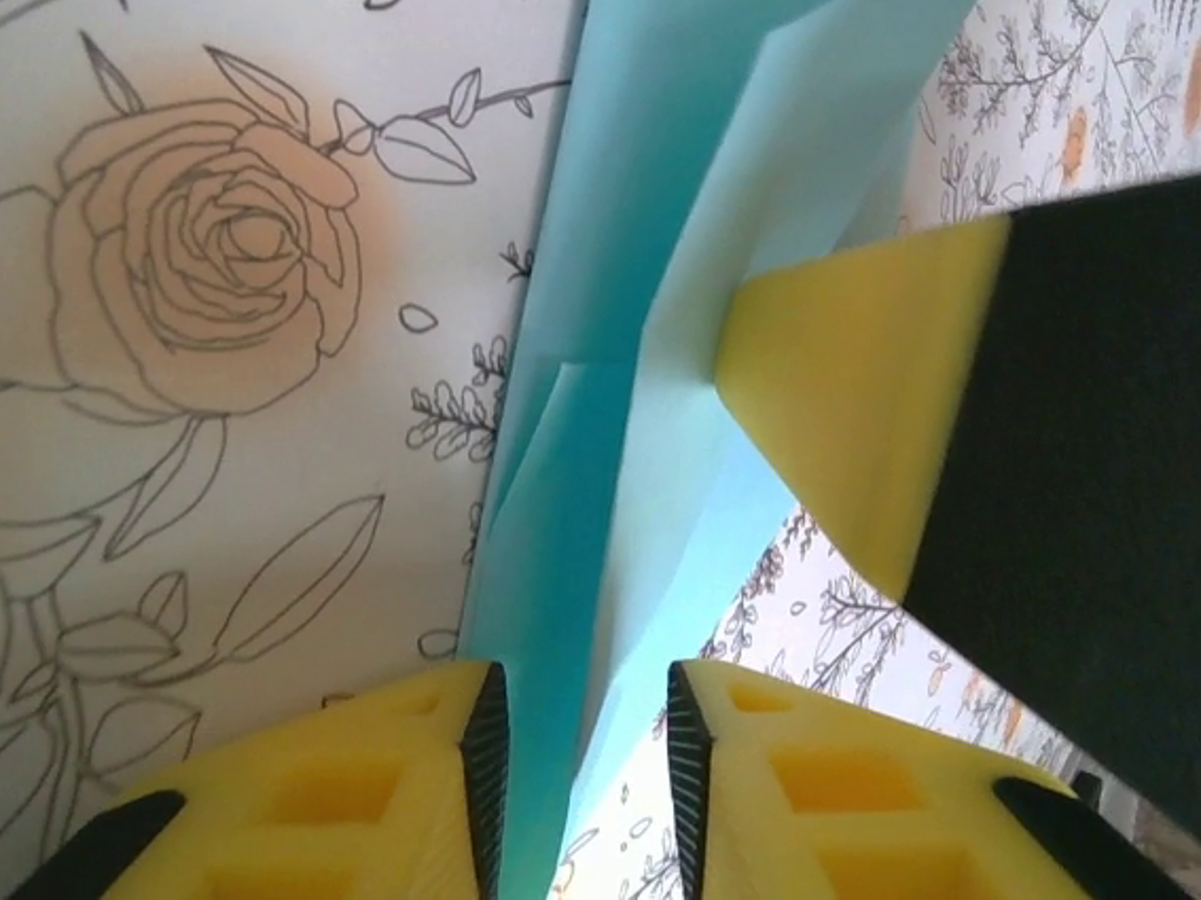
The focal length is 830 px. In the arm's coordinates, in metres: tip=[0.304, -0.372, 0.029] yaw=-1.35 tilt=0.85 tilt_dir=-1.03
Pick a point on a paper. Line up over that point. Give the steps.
Paper: pixel (672, 202)
Going straight down, the gripper lands at: (520, 660)
Offset right in the image ≈ 0.025 m
Offset up in the image ≈ 0.055 m
Image right, in the arm's axes = (cos(yaw), sin(yaw)) = (cos(-1.35), sin(-1.35)) = (0.219, -0.976)
Image up, in the arm's axes = (-sin(yaw), cos(yaw)) = (0.976, 0.219)
Move = offset right × image right + offset up × image up = 0.025 × (0.219, -0.976) + 0.055 × (0.976, 0.219) = (0.059, -0.012) m
Target = tip + move = (0.304, -0.372) + (0.059, -0.012) = (0.363, -0.384) m
Length of the move = √(0.059² + (-0.012)²) = 0.060 m
Already lined up (within 0.02 m)? 0.060 ≥ 0.02, so no
